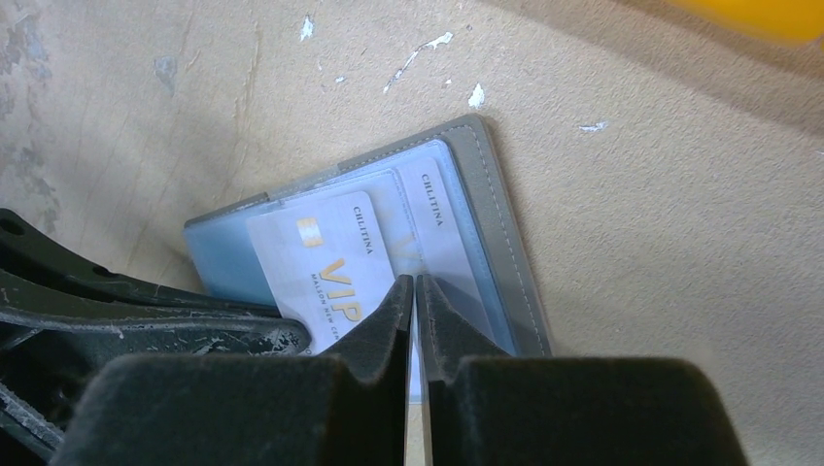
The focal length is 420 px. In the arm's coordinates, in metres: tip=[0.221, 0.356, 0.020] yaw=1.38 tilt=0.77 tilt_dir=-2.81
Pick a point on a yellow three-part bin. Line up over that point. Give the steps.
Yellow three-part bin: pixel (785, 21)
Where the gripper would land: (428, 273)
Error right in the picture: about 0.087 m
Error up in the picture: about 0.072 m
Picture right, in the arm's axes = (cos(yaw), sin(yaw)) = (cos(1.38), sin(1.38)) = (0.190, 0.982)
Picture up, in the arm's axes = (-sin(yaw), cos(yaw)) = (-0.982, 0.190)
Move = error right * picture right + error up * picture up = 0.087 * (0.190, 0.982) + 0.072 * (-0.982, 0.190) = (-0.054, 0.099) m
New position = tip + move = (0.221, 0.356) + (-0.054, 0.099) = (0.167, 0.455) m
Length of the move = sqrt((-0.054)^2 + 0.099^2) = 0.113 m
Lined up to begin with (within 0.02 m)? 0.113 >= 0.02, so no
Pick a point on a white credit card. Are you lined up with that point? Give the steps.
White credit card: pixel (316, 240)
Where the gripper would land: (428, 273)
Error right in the picture: about -0.040 m
Error up in the picture: about 0.013 m
Picture right, in the arm's axes = (cos(yaw), sin(yaw)) = (cos(1.38), sin(1.38)) = (0.190, 0.982)
Picture up, in the arm's axes = (-sin(yaw), cos(yaw)) = (-0.982, 0.190)
Move = error right * picture right + error up * picture up = -0.040 * (0.190, 0.982) + 0.013 * (-0.982, 0.190) = (-0.020, -0.037) m
New position = tip + move = (0.221, 0.356) + (-0.020, -0.037) = (0.201, 0.319) m
Length of the move = sqrt((-0.020)^2 + (-0.037)^2) = 0.042 m
Lined up (within 0.02 m)? 0.042 >= 0.02, so no
